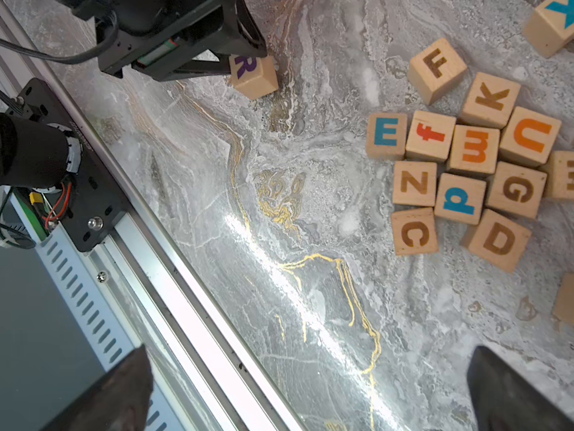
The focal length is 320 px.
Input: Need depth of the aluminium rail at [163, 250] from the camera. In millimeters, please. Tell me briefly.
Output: Estimated at 328 mm.
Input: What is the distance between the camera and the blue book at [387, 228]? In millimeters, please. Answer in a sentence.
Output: No blue book in view, so I can't say.
